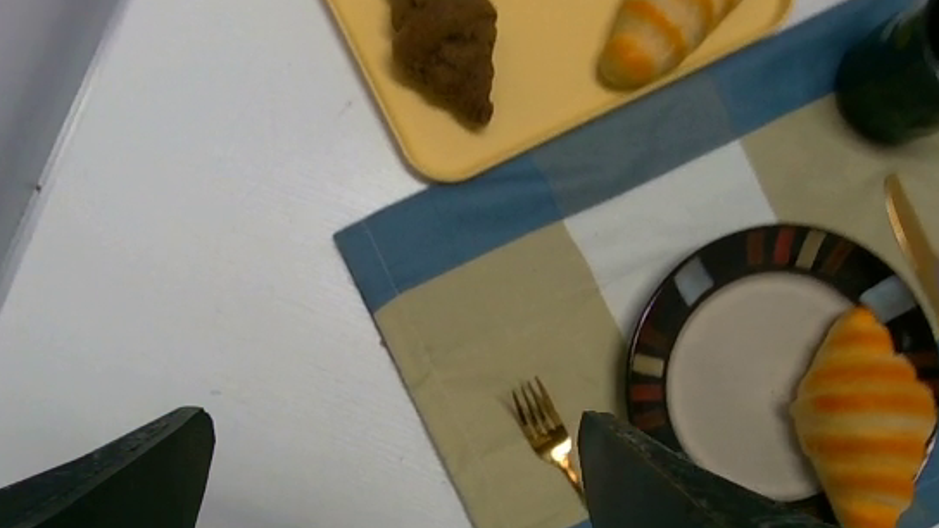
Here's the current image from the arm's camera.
Euclidean distance the plate at (731, 330) to the dark brown lumpy chunk at (442, 16): 286 millimetres
real length of the golden-orange ridged croissant at (865, 411): 125 millimetres
